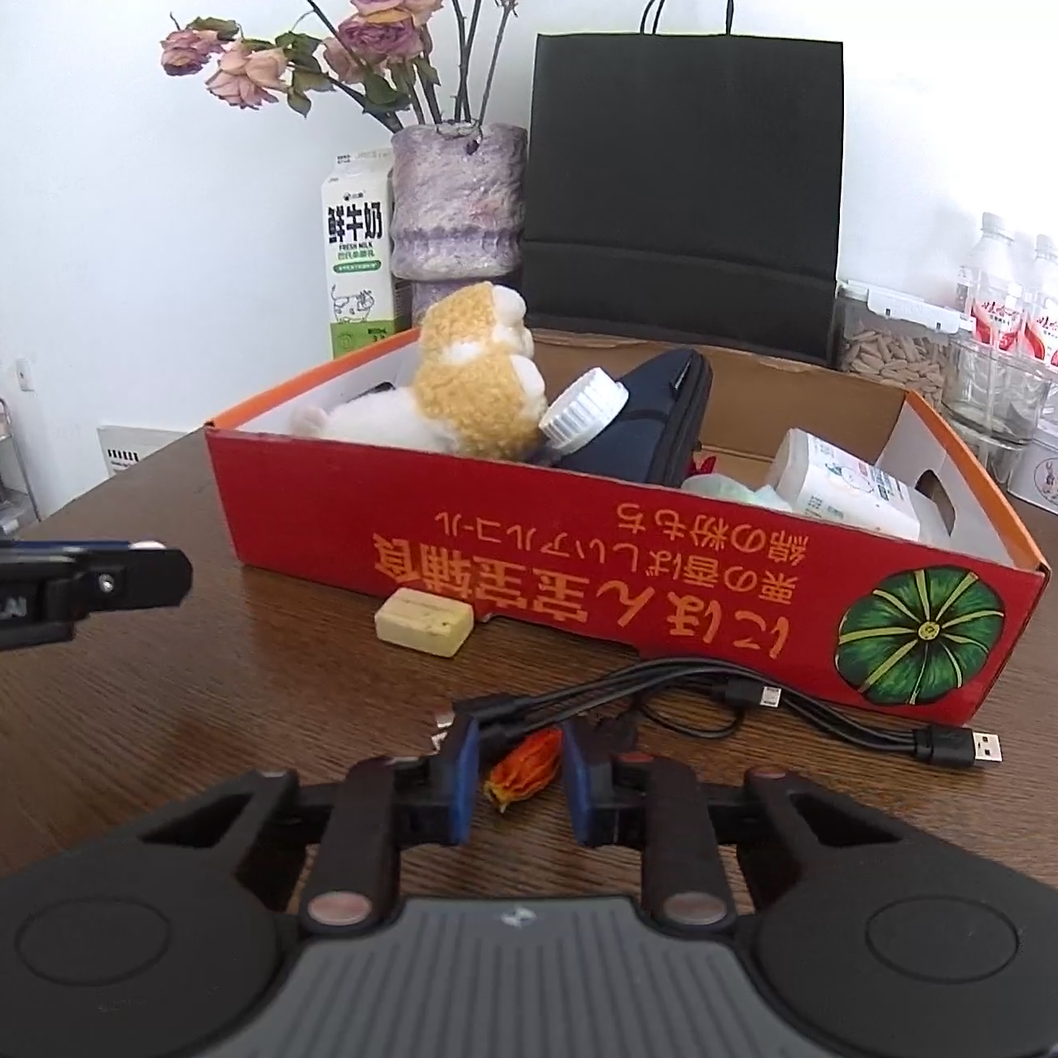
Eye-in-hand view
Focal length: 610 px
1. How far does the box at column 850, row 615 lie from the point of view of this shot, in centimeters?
17.1 centimeters.
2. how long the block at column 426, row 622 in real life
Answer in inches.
1.4 inches.
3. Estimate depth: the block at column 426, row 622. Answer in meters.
0.216 meters.
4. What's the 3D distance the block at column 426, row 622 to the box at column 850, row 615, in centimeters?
14.6 centimeters.
